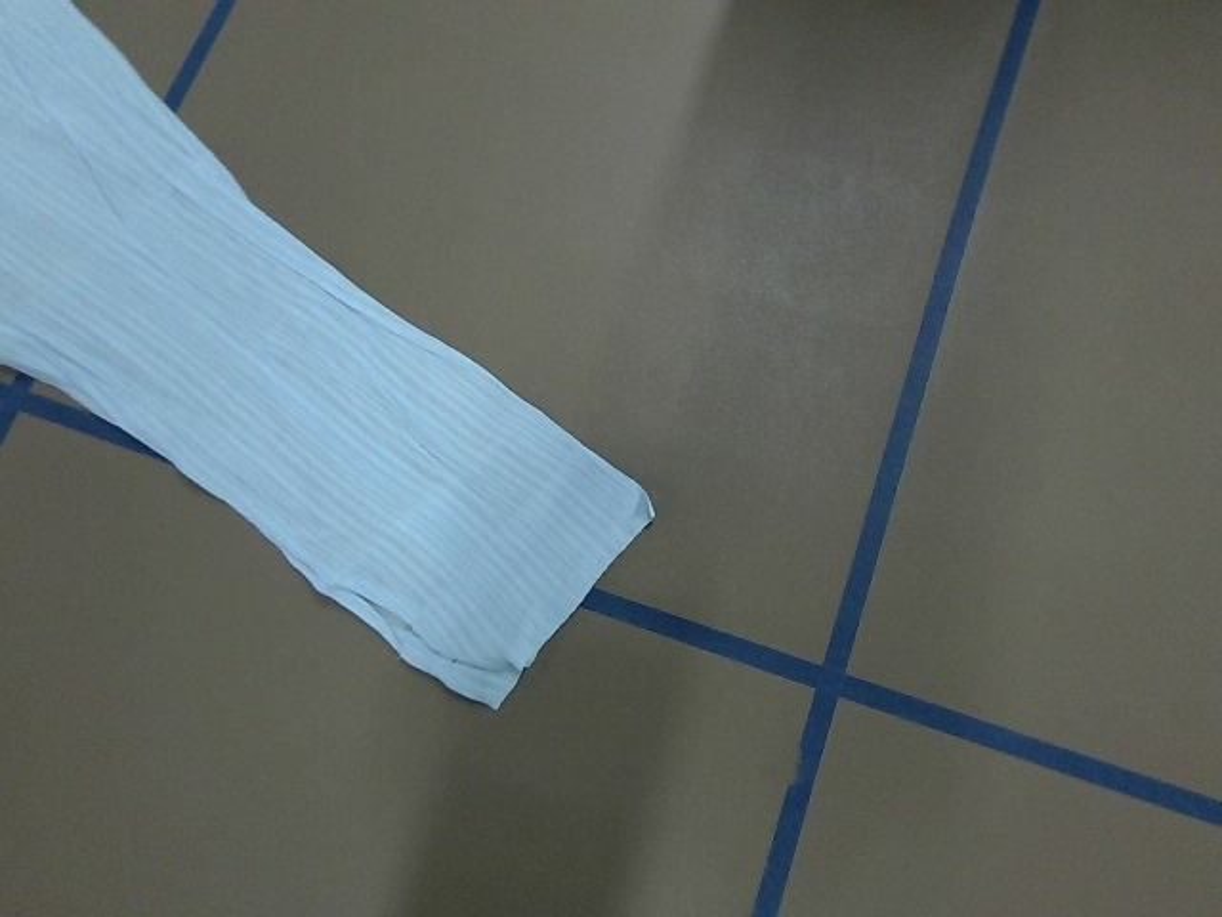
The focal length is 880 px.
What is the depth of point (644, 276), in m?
0.422
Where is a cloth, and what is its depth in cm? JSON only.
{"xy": [422, 495], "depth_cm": 39.9}
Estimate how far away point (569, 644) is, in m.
0.385
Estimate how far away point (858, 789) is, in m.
0.367
